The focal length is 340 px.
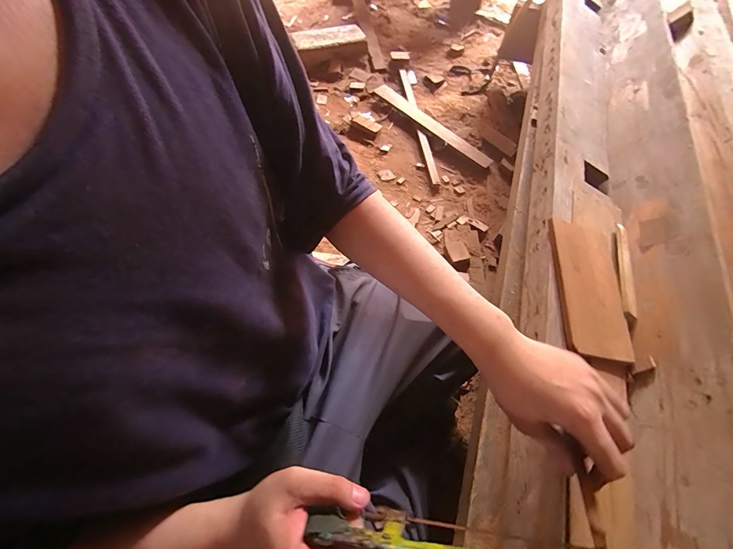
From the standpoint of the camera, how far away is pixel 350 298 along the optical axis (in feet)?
1.845

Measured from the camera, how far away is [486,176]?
40.75 inches

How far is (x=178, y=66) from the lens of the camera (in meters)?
0.199

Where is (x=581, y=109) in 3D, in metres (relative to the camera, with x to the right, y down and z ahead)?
(0.431, -0.331, 0.675)

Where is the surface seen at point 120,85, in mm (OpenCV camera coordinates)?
(-125, -95, 170)

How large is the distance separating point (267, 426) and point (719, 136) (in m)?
0.845

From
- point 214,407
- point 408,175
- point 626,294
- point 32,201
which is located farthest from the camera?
point 408,175

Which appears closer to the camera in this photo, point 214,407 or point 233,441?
point 214,407

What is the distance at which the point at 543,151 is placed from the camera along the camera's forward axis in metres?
0.628

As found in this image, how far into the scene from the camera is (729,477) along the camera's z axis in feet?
1.197

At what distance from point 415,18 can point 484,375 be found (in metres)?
1.753

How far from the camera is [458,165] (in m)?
1.090

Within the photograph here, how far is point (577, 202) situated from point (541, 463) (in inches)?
16.28

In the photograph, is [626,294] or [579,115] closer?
[626,294]

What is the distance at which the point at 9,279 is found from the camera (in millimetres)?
144

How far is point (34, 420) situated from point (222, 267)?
0.135 metres

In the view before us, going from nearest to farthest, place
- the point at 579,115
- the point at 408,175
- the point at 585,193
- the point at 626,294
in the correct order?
the point at 626,294
the point at 585,193
the point at 579,115
the point at 408,175

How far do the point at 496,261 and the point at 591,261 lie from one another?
1.300 ft

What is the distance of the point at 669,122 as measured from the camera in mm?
616

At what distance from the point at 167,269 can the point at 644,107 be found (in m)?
0.871

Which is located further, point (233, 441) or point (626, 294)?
point (626, 294)

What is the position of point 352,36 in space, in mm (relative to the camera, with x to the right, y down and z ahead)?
(-57, -944, 1335)

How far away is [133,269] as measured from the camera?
7.61 inches
